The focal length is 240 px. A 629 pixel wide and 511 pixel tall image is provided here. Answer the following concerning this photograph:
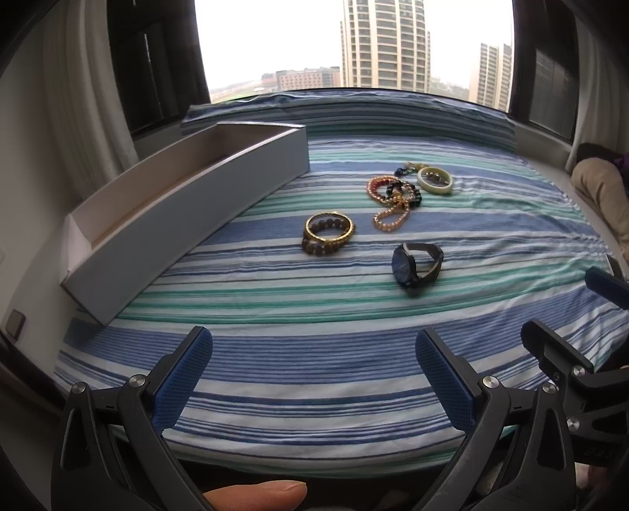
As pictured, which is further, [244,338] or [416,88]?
[416,88]

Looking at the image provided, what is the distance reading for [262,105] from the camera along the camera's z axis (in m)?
0.563

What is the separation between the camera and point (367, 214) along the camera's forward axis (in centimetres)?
34.4

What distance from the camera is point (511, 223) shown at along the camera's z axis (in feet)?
0.976

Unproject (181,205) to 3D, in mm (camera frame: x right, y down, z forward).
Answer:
(-163, -67, 269)

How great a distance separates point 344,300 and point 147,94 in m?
1.004

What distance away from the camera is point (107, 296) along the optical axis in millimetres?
220

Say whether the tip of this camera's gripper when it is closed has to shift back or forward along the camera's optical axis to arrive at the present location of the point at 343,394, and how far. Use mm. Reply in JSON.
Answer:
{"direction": "forward", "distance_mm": 47}

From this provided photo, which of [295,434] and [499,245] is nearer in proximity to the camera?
[295,434]

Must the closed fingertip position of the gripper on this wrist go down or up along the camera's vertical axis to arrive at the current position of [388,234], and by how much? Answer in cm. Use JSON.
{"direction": "up", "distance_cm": 6.6}

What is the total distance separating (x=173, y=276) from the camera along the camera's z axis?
0.928 ft

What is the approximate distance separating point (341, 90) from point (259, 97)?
24.1 centimetres

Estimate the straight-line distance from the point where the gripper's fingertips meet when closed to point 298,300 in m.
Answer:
0.124

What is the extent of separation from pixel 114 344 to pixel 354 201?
404mm

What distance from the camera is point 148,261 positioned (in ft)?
0.852

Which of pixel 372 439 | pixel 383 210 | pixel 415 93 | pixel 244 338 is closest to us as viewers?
pixel 372 439

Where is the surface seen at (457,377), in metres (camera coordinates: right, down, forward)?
(0.056, 0.046, 0.071)

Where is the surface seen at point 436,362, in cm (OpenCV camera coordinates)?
(5.5, 4.5, 8.7)

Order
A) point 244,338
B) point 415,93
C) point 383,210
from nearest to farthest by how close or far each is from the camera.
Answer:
point 244,338 < point 383,210 < point 415,93

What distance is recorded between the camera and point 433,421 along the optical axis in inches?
5.72

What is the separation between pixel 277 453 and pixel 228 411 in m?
0.058

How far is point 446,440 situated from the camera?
0.426ft

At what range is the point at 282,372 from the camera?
0.646 ft

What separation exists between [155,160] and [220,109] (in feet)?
1.038

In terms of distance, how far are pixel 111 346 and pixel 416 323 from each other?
1.186 feet

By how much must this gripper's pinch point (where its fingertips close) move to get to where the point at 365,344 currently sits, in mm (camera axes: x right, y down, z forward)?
(52, 46, 79)

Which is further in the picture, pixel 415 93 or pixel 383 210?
pixel 415 93
